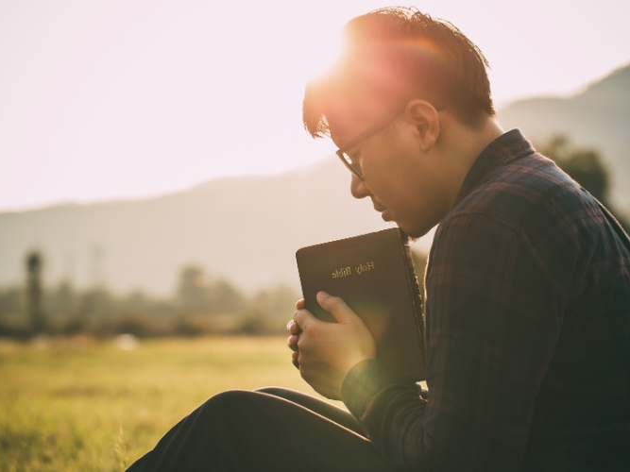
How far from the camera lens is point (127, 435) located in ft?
13.5

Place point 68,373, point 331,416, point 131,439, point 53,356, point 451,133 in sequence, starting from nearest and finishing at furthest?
point 451,133 → point 331,416 → point 131,439 → point 68,373 → point 53,356

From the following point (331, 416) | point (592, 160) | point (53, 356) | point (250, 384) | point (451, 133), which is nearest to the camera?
point (451, 133)

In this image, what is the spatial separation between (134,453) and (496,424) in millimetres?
3301

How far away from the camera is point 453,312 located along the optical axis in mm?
1229

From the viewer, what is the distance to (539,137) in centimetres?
3489

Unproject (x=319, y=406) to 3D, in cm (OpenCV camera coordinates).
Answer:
(2, 72, 211)

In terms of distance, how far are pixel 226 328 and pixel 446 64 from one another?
2116 inches

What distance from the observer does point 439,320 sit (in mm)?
1259

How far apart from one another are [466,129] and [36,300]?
67.2 meters

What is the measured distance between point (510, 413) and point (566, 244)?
0.43 meters

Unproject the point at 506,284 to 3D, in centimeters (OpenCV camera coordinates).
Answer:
(46, 12, 118)

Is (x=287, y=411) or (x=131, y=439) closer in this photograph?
(x=287, y=411)

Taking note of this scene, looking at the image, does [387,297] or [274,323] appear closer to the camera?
[387,297]

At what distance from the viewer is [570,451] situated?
1248 millimetres

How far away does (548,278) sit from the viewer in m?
1.18

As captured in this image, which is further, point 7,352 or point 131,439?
point 7,352

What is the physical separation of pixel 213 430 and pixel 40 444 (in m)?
3.20

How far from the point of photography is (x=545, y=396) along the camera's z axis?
1.27 m

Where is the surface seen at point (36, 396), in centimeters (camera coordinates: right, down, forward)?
(-403, 233, 725)

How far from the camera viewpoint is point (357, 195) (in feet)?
6.57

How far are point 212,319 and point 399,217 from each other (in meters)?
59.7

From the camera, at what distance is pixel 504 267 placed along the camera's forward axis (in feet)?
3.89
